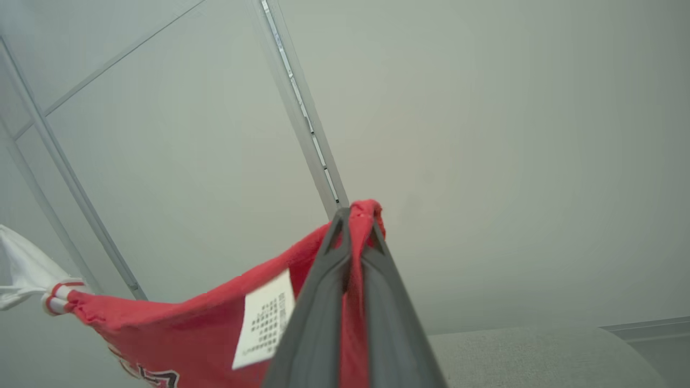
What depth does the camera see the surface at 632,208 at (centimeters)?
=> Depth: 63.1 centimeters.
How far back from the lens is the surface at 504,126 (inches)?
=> Depth: 25.5 inches.
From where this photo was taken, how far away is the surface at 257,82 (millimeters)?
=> 743 millimeters, roughly.
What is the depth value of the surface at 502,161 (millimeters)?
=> Roughly 670 millimeters from the viewpoint.
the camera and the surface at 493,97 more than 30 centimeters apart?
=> yes
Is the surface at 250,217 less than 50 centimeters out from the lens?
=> no
